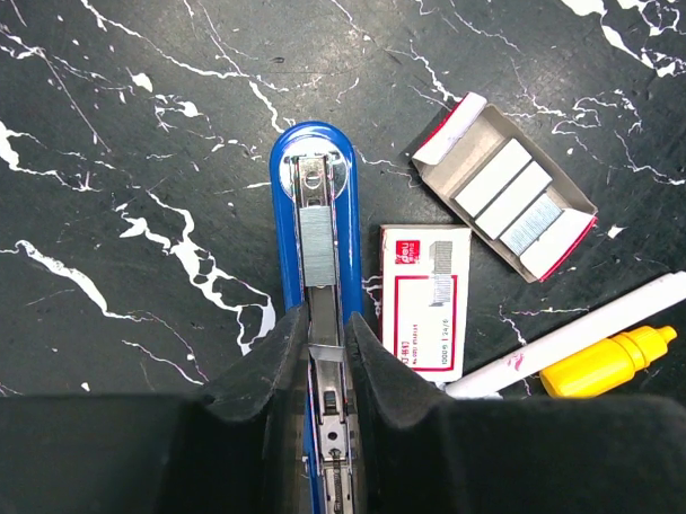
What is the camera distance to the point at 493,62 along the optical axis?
0.620 feet

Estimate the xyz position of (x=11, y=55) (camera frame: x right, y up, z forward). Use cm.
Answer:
(-13.8, 8.4, 17.9)

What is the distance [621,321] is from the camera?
0.663 ft

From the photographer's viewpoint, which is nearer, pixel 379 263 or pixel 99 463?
pixel 99 463

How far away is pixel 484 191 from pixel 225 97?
117 millimetres

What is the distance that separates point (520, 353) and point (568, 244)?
0.180ft

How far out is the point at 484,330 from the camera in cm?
21.0

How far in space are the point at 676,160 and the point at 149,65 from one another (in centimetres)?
23.3

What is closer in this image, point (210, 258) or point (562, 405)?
point (562, 405)

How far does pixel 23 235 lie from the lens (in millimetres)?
192

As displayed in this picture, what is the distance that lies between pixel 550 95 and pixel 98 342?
0.760 feet

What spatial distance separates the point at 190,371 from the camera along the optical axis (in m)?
0.207

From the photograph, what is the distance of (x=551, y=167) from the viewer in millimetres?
189

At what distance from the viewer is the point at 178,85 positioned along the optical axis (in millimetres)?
185

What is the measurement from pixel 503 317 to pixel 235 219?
132mm

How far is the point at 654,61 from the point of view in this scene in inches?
7.55

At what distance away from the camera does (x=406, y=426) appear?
0.042 metres

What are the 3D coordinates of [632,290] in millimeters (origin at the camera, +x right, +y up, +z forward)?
(136, -16, 210)

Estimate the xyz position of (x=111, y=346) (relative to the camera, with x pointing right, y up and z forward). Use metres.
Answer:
(-0.109, -0.042, 0.203)

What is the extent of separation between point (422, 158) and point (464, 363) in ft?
0.330
